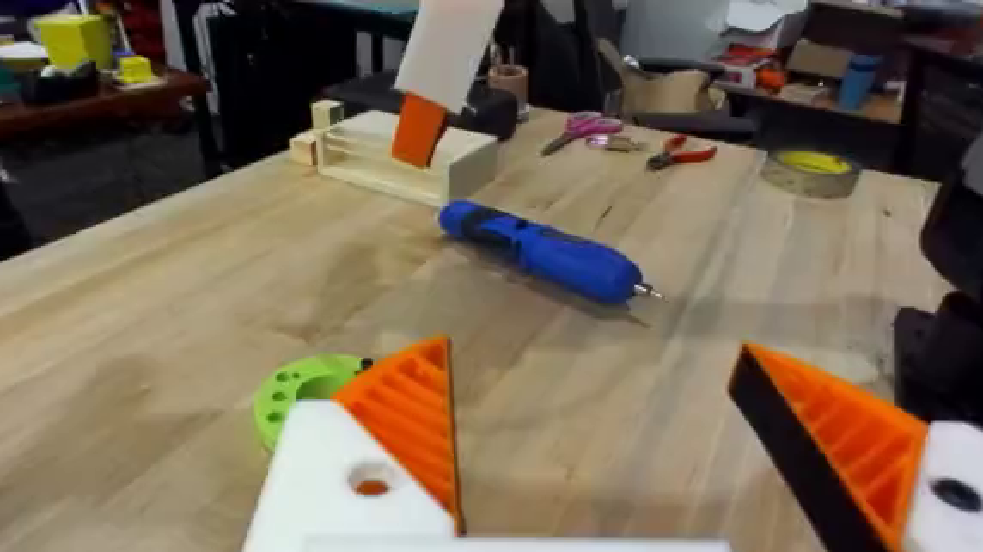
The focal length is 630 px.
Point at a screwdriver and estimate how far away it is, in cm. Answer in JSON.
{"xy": [566, 258], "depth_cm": 52.2}
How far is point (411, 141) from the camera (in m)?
0.341
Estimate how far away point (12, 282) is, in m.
0.529
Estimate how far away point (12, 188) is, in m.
2.778
